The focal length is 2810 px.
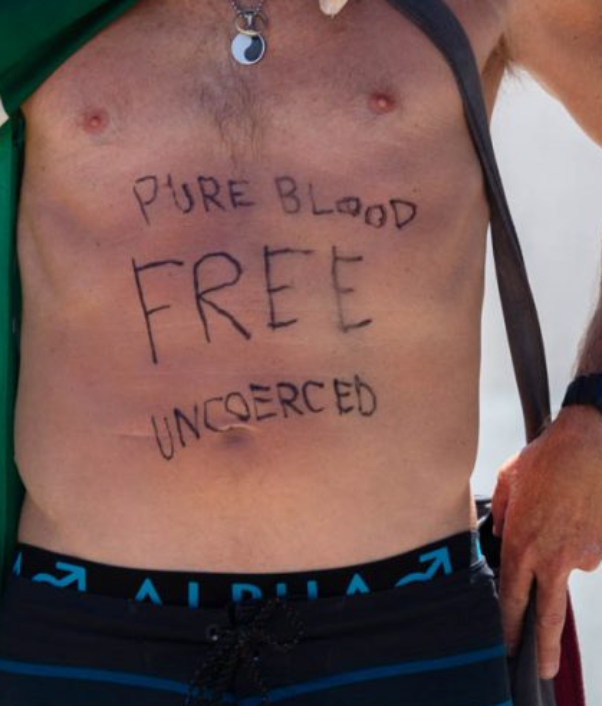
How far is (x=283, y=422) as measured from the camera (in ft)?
9.21

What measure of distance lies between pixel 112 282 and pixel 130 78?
0.21m

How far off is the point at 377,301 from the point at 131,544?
0.35 m

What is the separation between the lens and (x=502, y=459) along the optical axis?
23.7 ft

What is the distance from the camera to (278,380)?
2.81 m

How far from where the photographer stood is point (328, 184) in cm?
281

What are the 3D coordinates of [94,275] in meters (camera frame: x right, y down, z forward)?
(-0.21, -0.08, 2.83)

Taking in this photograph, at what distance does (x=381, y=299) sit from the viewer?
282cm

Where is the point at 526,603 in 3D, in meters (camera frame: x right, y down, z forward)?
(0.23, 0.26, 2.96)

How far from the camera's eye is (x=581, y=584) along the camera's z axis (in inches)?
260

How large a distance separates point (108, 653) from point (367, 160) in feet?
1.82

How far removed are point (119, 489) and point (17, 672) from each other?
0.21 metres

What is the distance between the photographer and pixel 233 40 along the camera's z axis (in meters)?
2.84

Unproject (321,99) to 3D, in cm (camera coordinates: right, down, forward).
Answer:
(2, -26, 283)

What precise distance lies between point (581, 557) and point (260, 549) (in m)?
0.35

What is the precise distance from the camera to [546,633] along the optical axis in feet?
9.68

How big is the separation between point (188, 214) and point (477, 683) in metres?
0.55

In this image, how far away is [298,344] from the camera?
9.21 feet
